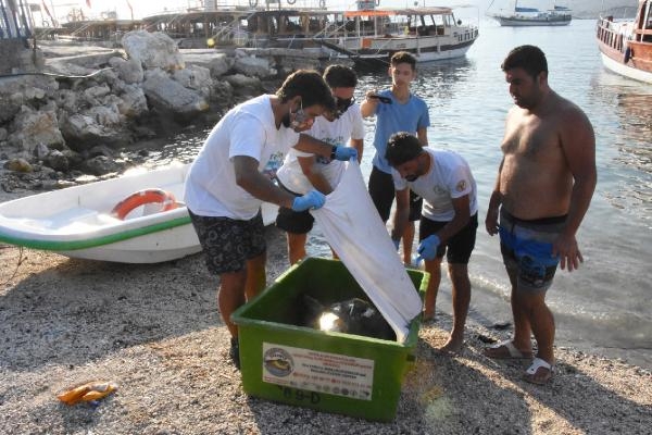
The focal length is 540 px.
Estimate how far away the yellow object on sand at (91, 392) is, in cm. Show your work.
Endpoints: (57, 399), (117, 387)
Physical size ≈ 36.6 cm
Size in the image = √((117 − 57)² + (399 − 387)²) = 61 px
Depth = focal length × physical size ÷ size in the image = 540 × 36.6 ÷ 61 = 324.0 cm
